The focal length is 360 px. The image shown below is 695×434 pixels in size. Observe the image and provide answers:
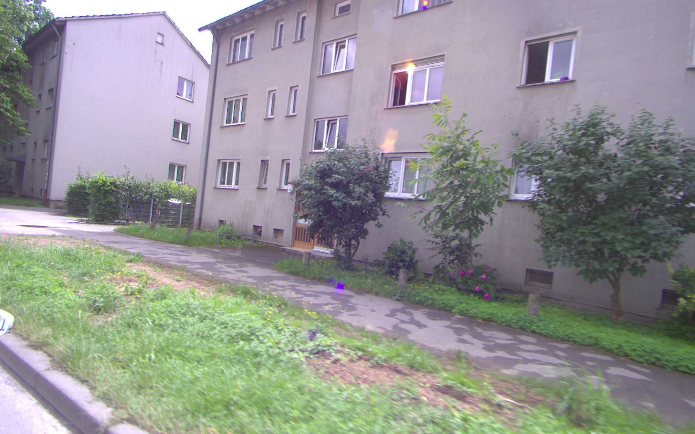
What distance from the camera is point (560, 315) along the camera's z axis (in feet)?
21.3

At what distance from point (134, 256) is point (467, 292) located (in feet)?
23.1

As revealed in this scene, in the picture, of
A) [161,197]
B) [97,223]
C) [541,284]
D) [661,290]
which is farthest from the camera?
[161,197]

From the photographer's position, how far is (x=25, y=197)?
22.3 m

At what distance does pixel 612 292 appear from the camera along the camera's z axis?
7.23m

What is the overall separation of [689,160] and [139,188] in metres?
18.3

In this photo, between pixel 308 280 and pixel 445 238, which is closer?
pixel 308 280

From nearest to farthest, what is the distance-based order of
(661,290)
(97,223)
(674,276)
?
(674,276) → (661,290) → (97,223)

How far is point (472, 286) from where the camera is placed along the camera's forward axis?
7.24m

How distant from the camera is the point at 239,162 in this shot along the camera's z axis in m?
15.1

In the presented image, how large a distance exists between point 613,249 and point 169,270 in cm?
786

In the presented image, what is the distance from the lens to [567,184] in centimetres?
558

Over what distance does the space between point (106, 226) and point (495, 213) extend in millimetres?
15048

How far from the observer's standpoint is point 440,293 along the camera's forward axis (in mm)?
7254

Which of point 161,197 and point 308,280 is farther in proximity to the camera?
point 161,197

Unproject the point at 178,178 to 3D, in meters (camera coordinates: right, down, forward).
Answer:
(-11.71, -3.22, 24.61)

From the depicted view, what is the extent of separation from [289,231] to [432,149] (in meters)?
7.50

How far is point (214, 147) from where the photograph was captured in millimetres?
15971

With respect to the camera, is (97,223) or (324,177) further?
(97,223)

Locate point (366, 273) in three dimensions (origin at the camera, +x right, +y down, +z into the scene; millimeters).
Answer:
(408, 1077, 8602)

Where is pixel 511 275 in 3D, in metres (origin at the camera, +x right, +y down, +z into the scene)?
(3.80, 1.09, 8.36)

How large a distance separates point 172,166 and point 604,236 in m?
24.9

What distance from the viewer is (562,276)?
25.4 feet
